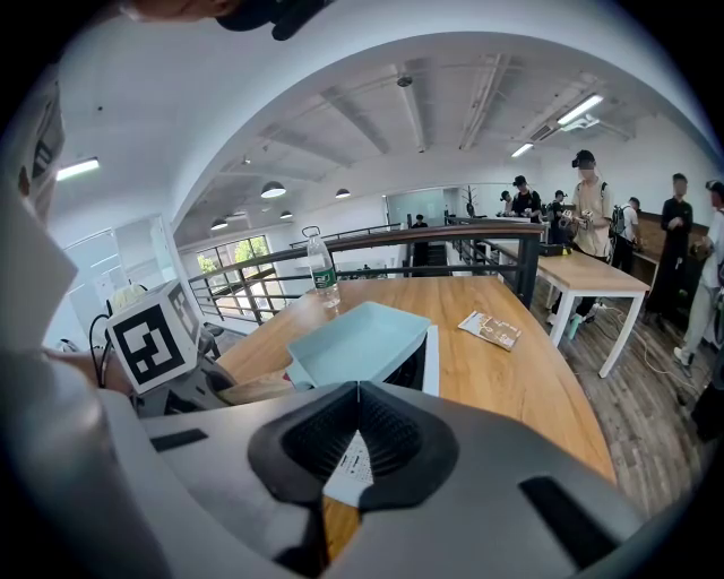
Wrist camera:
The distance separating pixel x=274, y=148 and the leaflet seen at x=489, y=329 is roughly 4.72 m.
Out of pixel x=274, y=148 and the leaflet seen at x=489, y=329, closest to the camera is the leaflet seen at x=489, y=329.
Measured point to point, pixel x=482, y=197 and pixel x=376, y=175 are 3.60 m apart.
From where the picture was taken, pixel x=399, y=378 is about 0.25 m away.
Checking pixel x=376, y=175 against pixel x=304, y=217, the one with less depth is pixel x=376, y=175.
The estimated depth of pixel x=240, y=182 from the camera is 3.66 m.
